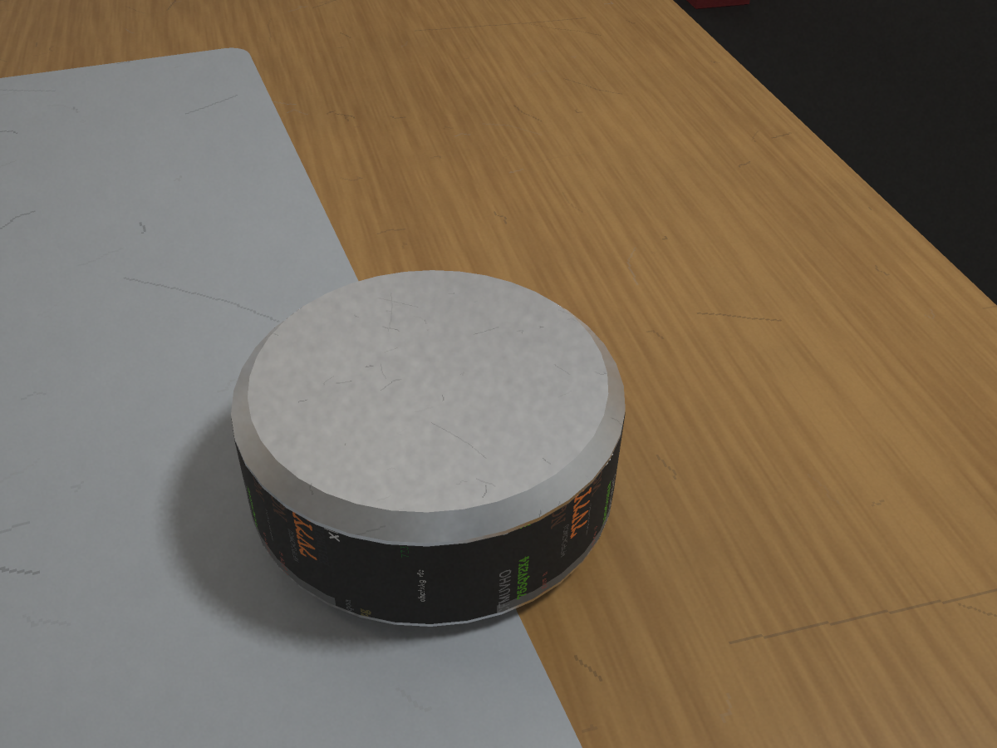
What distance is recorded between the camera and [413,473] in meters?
0.19

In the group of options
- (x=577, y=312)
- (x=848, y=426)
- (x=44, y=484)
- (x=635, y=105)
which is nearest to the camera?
(x=44, y=484)

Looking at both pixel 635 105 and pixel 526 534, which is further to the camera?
pixel 635 105

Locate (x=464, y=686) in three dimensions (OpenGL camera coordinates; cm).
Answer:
(-0.7, -6.2, -19.4)

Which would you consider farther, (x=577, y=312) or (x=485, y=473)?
(x=577, y=312)

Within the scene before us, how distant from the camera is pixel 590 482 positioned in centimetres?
19.4

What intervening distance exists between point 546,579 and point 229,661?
0.217 feet

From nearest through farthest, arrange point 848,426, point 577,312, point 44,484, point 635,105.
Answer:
point 44,484 < point 848,426 < point 577,312 < point 635,105

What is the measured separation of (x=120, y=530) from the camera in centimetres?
22.1

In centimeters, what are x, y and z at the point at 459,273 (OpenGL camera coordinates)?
(-0.9, 2.4, -23.8)

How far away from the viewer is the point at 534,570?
0.646 ft

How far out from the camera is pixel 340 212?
322mm

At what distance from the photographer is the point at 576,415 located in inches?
7.93

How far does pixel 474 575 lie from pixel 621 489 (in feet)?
0.19

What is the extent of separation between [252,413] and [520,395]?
0.06m

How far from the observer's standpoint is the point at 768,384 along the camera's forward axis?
26.3cm

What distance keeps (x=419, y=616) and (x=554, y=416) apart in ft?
0.16

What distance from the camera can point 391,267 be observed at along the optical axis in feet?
0.98

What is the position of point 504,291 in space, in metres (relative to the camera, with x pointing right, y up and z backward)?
(0.001, 0.020, -0.233)

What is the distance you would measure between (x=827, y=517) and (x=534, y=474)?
0.268 ft

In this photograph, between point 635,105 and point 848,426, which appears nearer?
point 848,426

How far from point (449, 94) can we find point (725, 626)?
0.26 metres

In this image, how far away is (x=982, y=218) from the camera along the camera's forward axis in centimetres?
192.1
